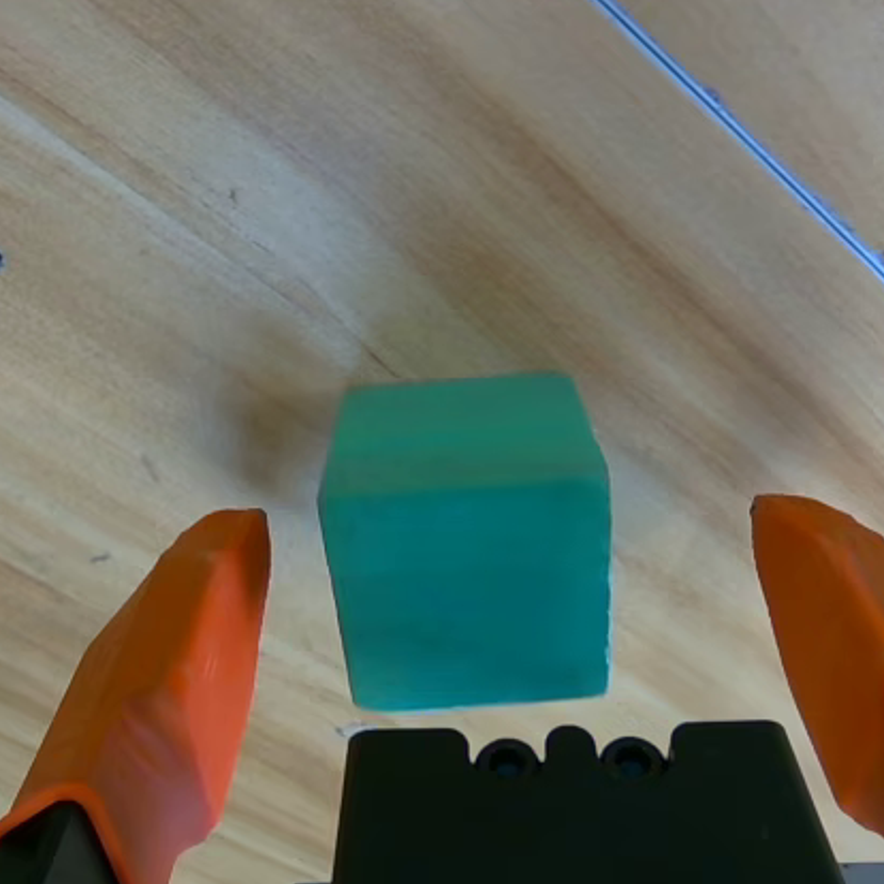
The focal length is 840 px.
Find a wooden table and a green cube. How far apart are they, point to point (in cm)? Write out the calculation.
Wooden table: pixel (101, 225), depth: about 13.5 cm
Green cube: pixel (470, 539), depth: about 11.7 cm
Offset across the image: about 7.7 cm
Depth offset = 13.5 - 11.7 = 1.8 cm
Total distance = sqrt(offset across the image^2 + depth offset^2) = sqrt(7.7^2 + 1.8^2) = 7.9 cm
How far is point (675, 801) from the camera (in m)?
0.07
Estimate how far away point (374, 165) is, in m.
0.13
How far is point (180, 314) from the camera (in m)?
0.14
